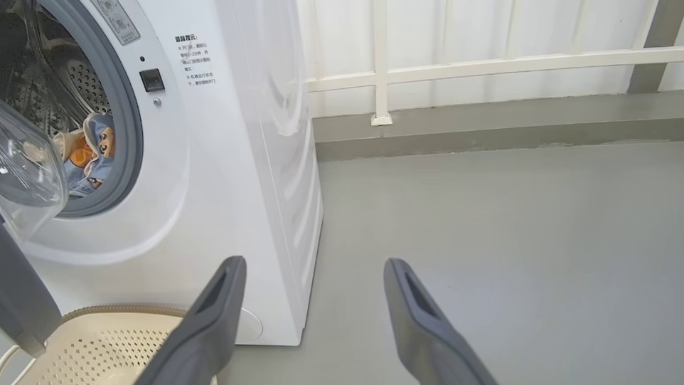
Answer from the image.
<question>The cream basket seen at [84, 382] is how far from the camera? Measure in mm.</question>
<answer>The cream basket seen at [84, 382] sits about 493 millimeters away.</answer>
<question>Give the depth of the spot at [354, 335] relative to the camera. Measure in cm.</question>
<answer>About 55.7 centimeters from the camera.</answer>
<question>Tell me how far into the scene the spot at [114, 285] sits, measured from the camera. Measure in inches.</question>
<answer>Approximately 18.8 inches.</answer>
